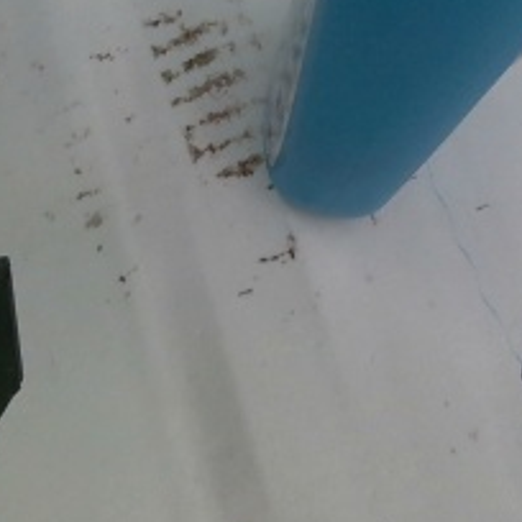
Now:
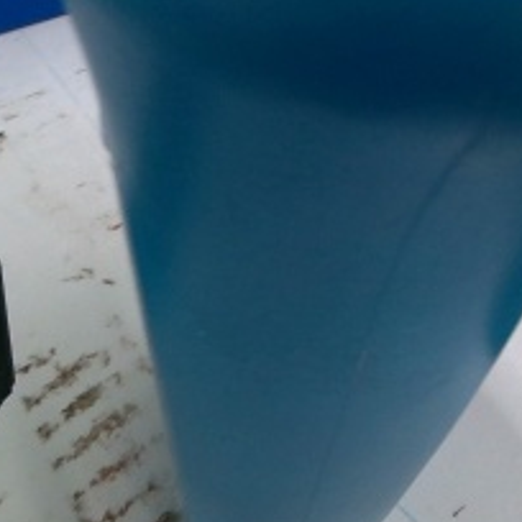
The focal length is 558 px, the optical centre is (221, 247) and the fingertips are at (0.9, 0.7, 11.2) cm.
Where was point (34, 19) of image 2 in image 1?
out of view
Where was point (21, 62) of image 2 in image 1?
out of view
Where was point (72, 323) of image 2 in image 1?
out of view
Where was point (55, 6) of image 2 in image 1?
out of view
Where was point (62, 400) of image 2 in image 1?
[184, 55]
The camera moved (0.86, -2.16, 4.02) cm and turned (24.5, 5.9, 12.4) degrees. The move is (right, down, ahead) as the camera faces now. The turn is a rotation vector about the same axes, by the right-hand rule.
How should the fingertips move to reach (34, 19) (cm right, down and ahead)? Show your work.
In image 1: out of view, so can't triangulate
Depth ≈ 30.5 cm
Right of the camera ≈ -10.3 cm
Down from the camera ≈ -12.6 cm
Offset = (right, down, depth) − fingertips = (-10.3, -12.6, 30.5) − (0.9, 0.7, 11.2) = (-11.2, -13.3, 19.3) cm
If I closed now, would that point be between the fingertips? no
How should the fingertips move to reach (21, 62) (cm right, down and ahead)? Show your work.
In image 1: out of view, so can't triangulate
Depth ≈ 28.5 cm
Right of the camera = (x − centre x) × depth / focal length = (21 − 221) × 28.5 / 558 = -10.2 cm
Down from the camera = (y − centre y) × depth / focal length = (62 − 247) × 28.5 / 558 = -9.4 cm
Offset = (right, down, depth) − fingertips = (-10.2, -9.4, 28.5) − (0.9, 0.7, 11.2) = (-11.1, -10.1, 17.3) cm
If I closed now, would that point be between the fingertips? no
